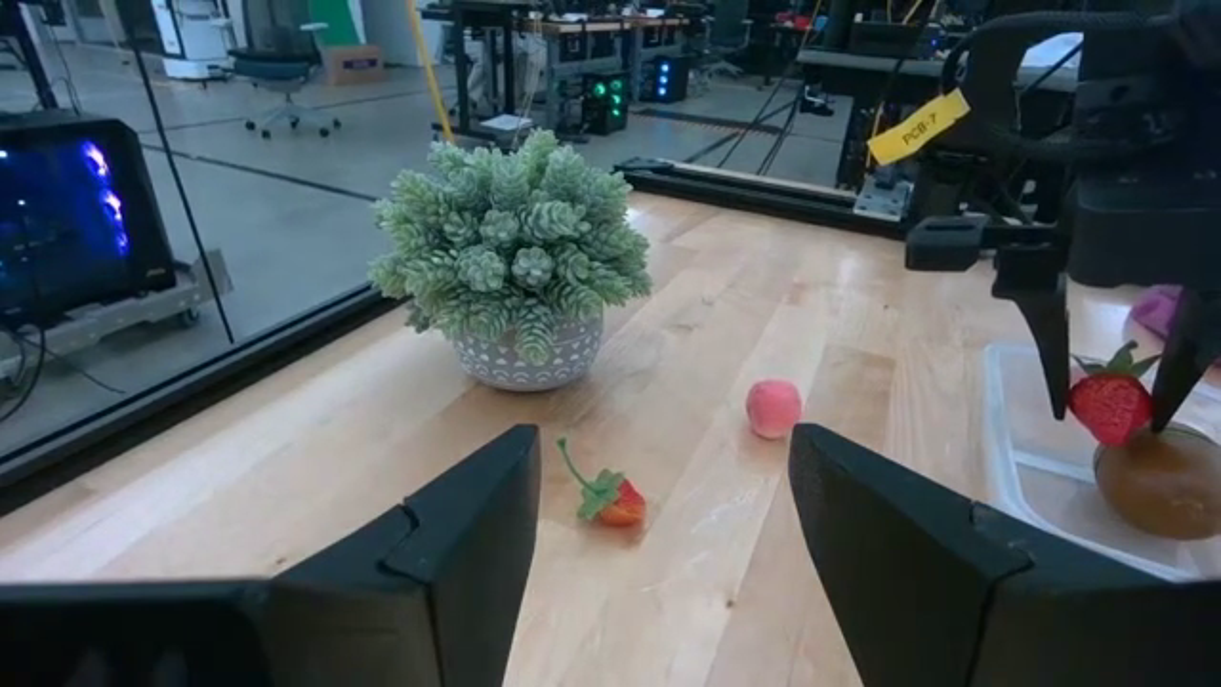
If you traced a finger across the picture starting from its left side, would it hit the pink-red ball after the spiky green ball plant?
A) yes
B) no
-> A
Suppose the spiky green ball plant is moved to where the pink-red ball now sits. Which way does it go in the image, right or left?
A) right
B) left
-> A
